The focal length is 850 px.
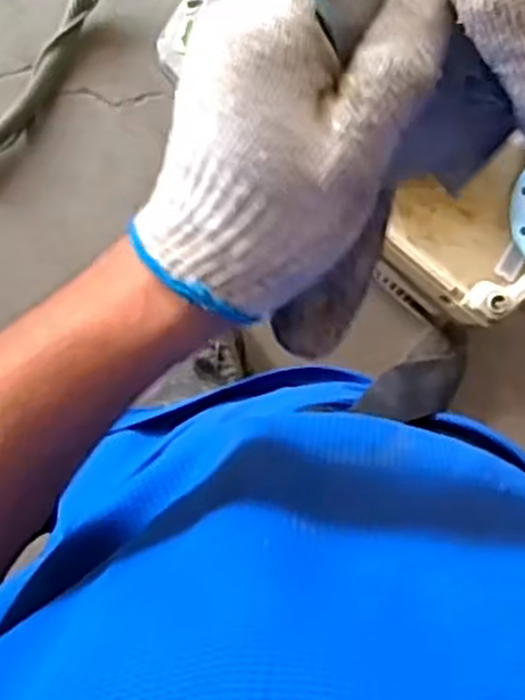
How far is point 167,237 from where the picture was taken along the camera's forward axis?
268mm

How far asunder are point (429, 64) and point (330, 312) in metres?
0.104

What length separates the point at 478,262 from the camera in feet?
3.063

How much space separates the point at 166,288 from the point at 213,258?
0.019 metres

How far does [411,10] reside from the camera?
23.5 cm

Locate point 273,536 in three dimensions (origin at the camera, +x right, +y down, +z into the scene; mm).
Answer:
(5, 57, 285)

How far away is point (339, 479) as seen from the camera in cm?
34.7

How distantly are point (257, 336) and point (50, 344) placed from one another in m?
1.143

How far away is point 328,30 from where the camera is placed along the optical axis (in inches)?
9.40

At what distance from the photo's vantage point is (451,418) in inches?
18.04

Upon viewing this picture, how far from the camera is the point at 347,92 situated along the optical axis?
0.241 meters

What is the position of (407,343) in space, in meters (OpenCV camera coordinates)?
(0.229, -0.014, 1.339)

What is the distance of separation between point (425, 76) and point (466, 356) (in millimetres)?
1163

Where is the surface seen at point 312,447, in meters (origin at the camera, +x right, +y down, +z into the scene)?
(0.022, 0.039, 0.372)

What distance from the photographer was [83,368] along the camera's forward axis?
283 millimetres

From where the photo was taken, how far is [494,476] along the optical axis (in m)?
0.389
